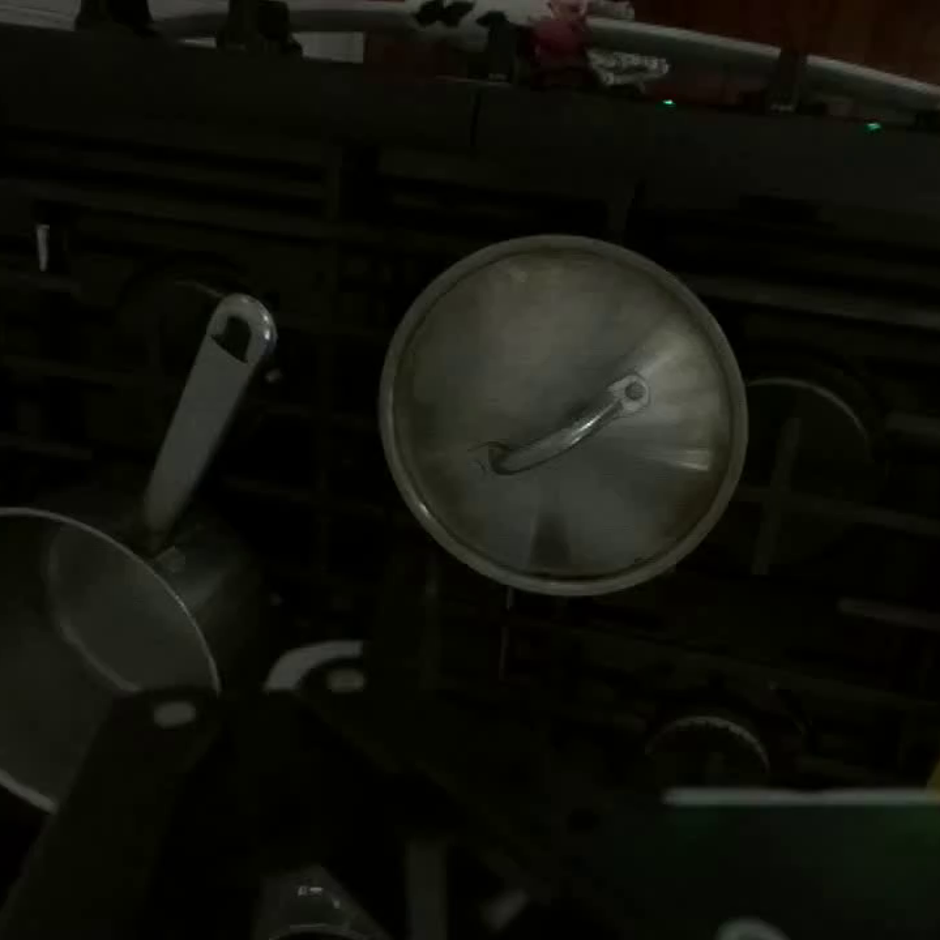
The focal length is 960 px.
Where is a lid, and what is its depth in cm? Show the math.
Location: (541, 374)
Edge pixels: (379, 415), (747, 415)
Span in the image = 747 - 379 = 368 px
Real span ≈ 19.2 cm
Depth = focal length × real span / span in the image = 960 × 19.2 / 368 = 50.1 cm
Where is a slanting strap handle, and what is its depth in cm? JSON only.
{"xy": [571, 438], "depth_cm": 46.9}
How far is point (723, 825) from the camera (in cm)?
9.2
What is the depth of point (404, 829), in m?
0.098
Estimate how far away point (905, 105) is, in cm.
47.0
